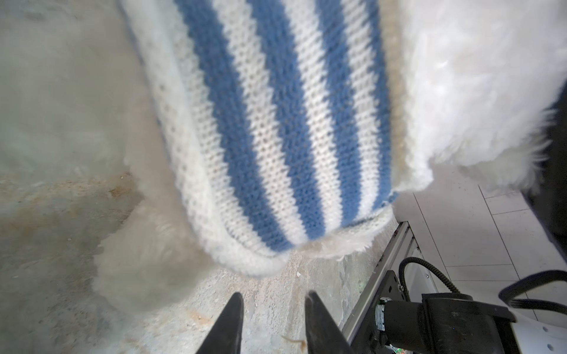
Q: How far does the surface at (42, 274) sit from the surface at (493, 83) in mm?
A: 252 millimetres
Q: From the camera's point of view, is the surface at (340, 108) or the surface at (42, 274) farther away?
A: the surface at (42, 274)
Q: In this picture, how far from the camera is the surface at (371, 137) in mm?
A: 67 millimetres
Q: Distance of the surface at (493, 83) from the lens in mm?
A: 73 millimetres
Q: Compare the depth of the surface at (353, 33) and the surface at (418, 339); which is closer to the camera?
A: the surface at (353, 33)
Q: Depth reading at the surface at (309, 147) in mm?
A: 62 millimetres
Q: how far apart the surface at (371, 137) and the surface at (309, 147)
I need it in mm.
A: 23 millimetres
